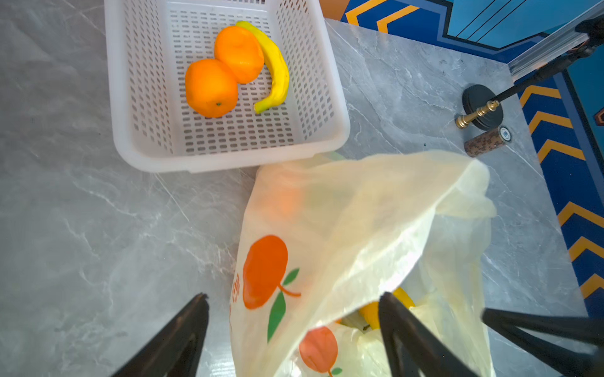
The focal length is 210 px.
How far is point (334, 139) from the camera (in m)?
0.279
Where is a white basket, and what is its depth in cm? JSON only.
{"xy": [162, 34], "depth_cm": 33.4}
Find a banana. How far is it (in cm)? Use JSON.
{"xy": [273, 58], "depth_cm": 35.9}
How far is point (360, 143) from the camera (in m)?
0.415
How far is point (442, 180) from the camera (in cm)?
14.6
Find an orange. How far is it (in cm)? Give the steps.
Pixel: (210, 84)
Edge pixels: (185, 90), (237, 86)
Size in the image = √((237 − 185)² + (90 − 86)²) = 52 px
Real size ≈ 6.8 cm
Distance = focal length × real size / size in the image = 210 × 6.8 / 52 = 27.5 cm
